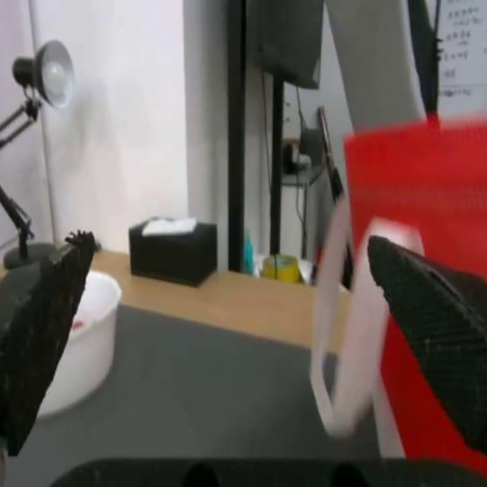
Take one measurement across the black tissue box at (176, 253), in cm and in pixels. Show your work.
Physical span: about 22.6 cm
Edges: (129, 253), (216, 254)
Apparent span = sqrt((216 - 129)^2 + (254 - 253)^2) = 87 px
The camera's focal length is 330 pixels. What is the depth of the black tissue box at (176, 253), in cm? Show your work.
Distance from the camera = focal length * physical span / apparent span = 330 * 22.6 / 87 = 85.7 cm
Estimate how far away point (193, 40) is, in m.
0.889
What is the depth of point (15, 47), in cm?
103.9
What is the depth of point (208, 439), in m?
0.428
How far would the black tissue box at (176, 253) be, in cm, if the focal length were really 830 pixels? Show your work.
Distance from the camera = focal length * physical span / apparent span = 830 * 22.6 / 87 = 215.6 cm
